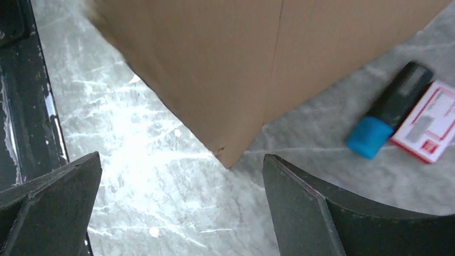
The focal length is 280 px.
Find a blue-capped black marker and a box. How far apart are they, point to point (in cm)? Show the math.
Blue-capped black marker: at (384, 117), depth ≈ 25.6 cm
Box: at (426, 133), depth ≈ 24.5 cm
Difference across the image ≈ 3.3 cm
Depth difference = 25.6 - 24.5 = 1.1 cm
Distance = sqrt(difference across the image^2 + depth difference^2) = sqrt(3.3^2 + 1.1^2) = 3.5 cm
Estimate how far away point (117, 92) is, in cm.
34.1
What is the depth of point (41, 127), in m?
0.352
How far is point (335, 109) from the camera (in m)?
0.281
